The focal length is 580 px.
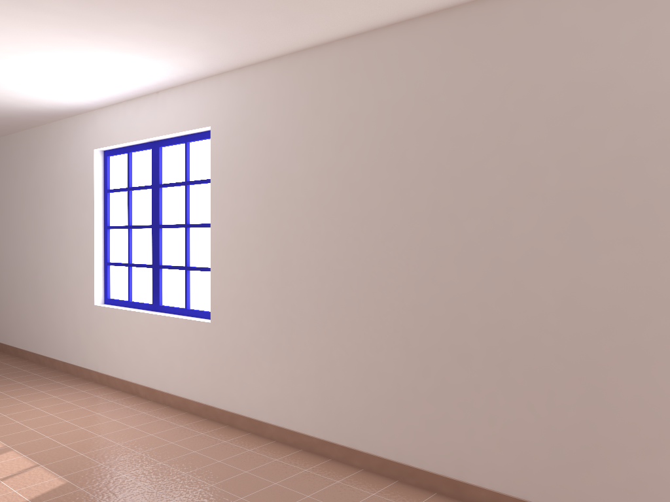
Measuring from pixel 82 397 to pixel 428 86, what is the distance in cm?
376

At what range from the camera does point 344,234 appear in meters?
3.42

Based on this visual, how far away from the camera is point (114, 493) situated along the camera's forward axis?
118 inches

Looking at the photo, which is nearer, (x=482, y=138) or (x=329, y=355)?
(x=482, y=138)

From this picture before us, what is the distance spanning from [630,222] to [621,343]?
1.67ft

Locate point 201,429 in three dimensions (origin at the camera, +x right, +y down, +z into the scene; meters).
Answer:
(-0.92, 1.24, 4.01)

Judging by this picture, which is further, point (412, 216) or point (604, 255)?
point (412, 216)

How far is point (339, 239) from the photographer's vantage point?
11.3 ft

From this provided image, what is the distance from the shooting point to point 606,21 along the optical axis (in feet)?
8.10

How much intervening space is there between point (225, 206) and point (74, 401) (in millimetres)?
2109

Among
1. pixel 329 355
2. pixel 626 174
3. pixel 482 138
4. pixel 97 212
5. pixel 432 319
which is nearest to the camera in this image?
pixel 626 174

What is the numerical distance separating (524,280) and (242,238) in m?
2.01

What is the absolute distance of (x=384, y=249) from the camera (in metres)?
3.23

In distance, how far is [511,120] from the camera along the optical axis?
2745 mm

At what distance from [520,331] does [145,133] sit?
345cm

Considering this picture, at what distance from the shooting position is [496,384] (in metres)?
2.81

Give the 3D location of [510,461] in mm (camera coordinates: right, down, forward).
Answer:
(838, 1007, 2768)

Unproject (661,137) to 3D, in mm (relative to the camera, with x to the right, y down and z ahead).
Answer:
(1318, -458, 2341)

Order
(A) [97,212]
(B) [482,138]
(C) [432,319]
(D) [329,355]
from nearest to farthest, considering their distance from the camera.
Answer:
1. (B) [482,138]
2. (C) [432,319]
3. (D) [329,355]
4. (A) [97,212]

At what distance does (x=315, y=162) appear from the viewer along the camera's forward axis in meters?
3.56

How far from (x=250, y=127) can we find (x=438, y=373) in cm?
206

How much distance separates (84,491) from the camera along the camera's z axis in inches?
119

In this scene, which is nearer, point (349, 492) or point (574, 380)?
point (574, 380)
